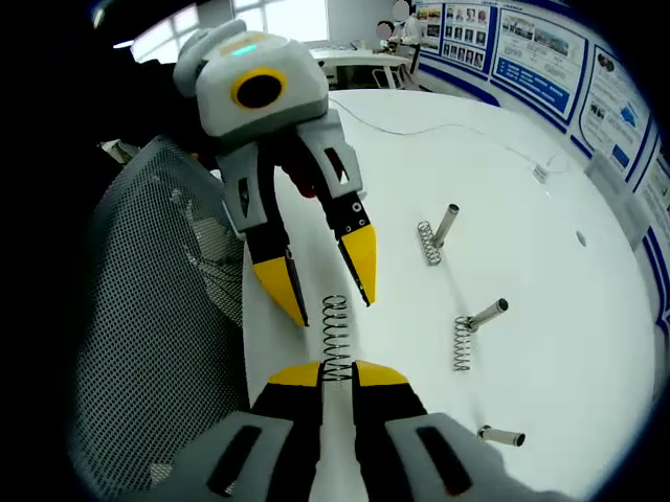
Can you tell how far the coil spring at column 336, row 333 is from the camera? The coil spring at column 336, row 333 sits about 19.2 cm away.
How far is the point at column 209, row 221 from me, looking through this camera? 23.5 cm from the camera.
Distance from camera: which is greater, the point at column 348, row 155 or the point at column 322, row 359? the point at column 322, row 359
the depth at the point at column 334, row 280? I'd say 22.0 cm.
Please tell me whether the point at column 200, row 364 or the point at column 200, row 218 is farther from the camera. I'd go with the point at column 200, row 218.
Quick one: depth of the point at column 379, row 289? That's 21.3 cm.
